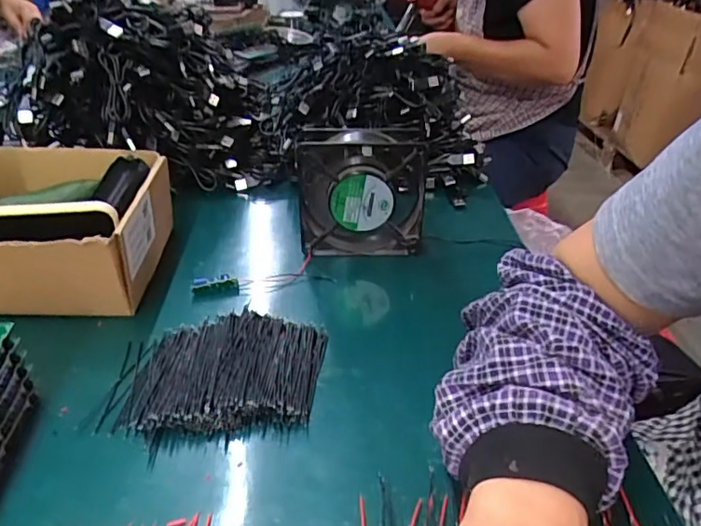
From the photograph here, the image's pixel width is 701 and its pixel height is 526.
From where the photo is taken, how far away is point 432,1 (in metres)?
1.19

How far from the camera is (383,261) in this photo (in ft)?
1.84

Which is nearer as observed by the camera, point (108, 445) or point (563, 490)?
point (563, 490)

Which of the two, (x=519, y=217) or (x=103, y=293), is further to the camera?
(x=519, y=217)

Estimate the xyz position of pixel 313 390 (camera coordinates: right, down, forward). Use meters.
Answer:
(-0.027, 0.093, 0.404)

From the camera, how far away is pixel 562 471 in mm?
265

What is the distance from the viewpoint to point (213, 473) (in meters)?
0.35

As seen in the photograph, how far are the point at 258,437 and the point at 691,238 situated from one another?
286 millimetres

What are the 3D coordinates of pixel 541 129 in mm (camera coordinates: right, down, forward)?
(396, -278, 1154)

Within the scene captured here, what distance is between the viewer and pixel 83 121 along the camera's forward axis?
60.1cm

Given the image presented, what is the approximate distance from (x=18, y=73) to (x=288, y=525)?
567 mm

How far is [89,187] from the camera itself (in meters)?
0.55

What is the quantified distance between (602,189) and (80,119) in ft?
7.13

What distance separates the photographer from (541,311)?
34.7 cm

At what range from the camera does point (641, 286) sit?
33.1cm

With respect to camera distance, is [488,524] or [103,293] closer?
[488,524]

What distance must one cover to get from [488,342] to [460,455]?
0.07 meters

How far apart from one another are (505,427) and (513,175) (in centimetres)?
96.7

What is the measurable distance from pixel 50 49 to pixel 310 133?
1.051ft

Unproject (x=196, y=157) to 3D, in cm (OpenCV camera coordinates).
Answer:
(-18.0, -12.3, 64.8)

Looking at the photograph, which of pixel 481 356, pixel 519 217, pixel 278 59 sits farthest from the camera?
pixel 278 59

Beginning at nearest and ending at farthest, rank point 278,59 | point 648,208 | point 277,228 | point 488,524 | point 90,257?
1. point 488,524
2. point 648,208
3. point 90,257
4. point 277,228
5. point 278,59

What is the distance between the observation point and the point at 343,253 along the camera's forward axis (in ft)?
1.85
